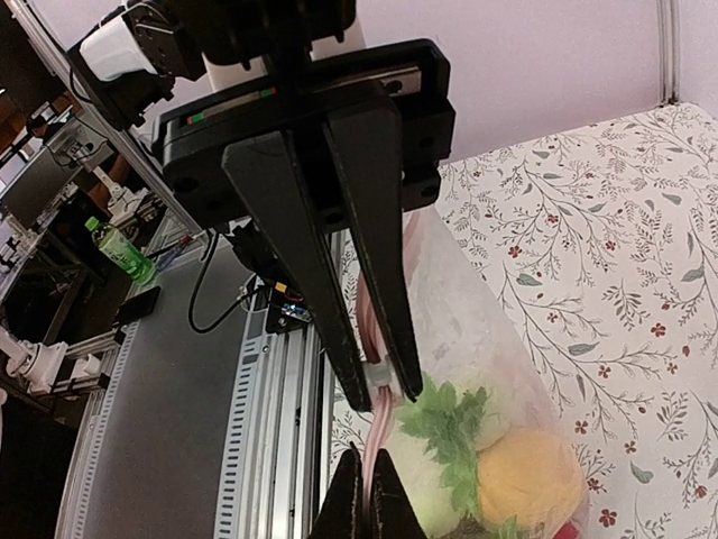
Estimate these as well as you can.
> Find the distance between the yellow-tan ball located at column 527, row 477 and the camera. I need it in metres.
About 0.185 m from the camera.
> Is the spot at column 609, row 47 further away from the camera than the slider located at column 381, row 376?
yes
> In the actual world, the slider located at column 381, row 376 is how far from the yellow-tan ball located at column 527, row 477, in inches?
I'd say 6.1 in.
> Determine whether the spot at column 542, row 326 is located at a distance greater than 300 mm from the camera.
yes
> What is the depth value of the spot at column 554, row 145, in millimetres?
557 mm or so.
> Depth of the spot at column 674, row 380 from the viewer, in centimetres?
27.7 cm from the camera.
